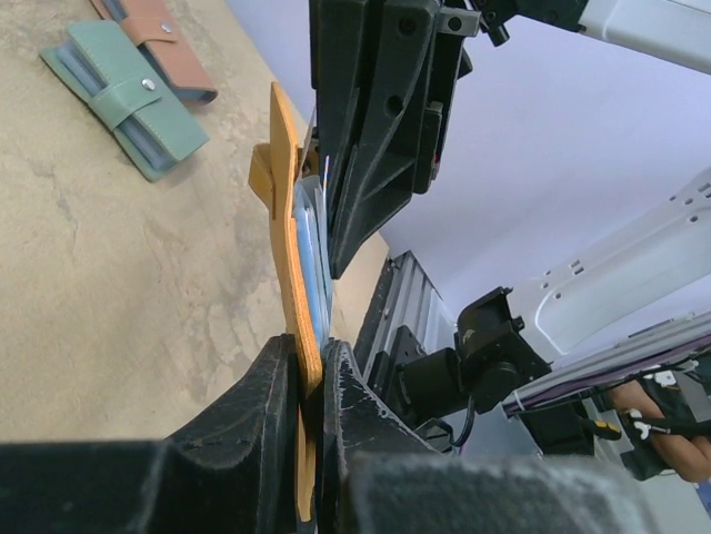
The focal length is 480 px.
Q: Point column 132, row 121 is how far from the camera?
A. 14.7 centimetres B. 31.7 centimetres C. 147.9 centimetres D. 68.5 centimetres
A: B
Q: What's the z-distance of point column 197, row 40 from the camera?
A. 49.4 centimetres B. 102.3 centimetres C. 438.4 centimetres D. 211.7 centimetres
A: A
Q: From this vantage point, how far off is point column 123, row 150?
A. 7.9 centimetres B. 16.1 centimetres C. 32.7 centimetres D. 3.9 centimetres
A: C
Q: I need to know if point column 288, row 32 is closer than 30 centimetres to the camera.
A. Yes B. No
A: B
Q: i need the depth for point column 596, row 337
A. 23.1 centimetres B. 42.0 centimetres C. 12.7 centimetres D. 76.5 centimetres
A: D
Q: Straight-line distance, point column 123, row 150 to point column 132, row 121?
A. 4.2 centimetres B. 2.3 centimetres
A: B
